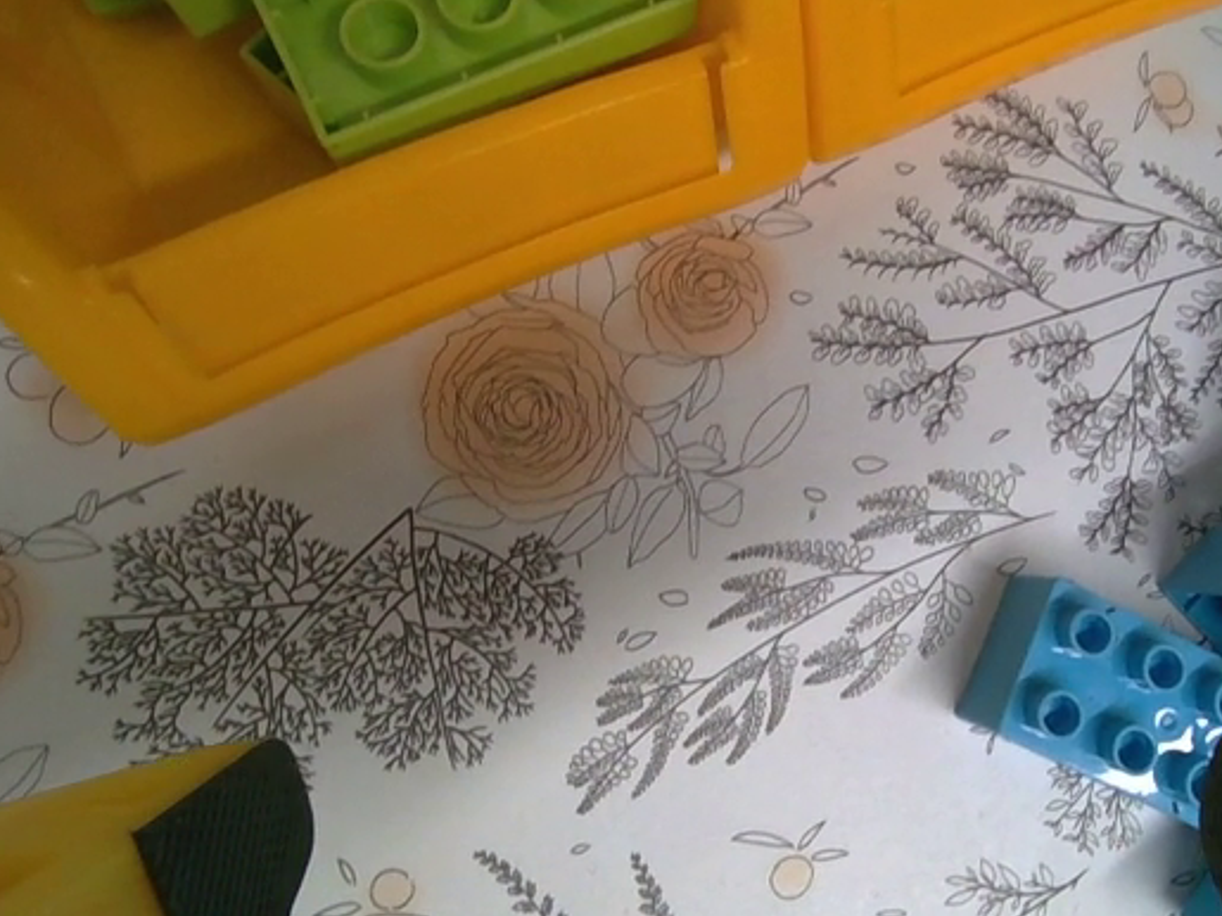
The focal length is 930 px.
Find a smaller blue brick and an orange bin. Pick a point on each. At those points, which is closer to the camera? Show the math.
Smaller blue brick: at (1087, 684), depth ≈ 17.2 cm
Orange bin: at (174, 250), depth ≈ 12.8 cm
Depths: 12.8 < 17.2
Closer: orange bin
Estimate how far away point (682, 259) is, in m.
0.19
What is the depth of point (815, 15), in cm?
14.3
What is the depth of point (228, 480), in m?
0.17
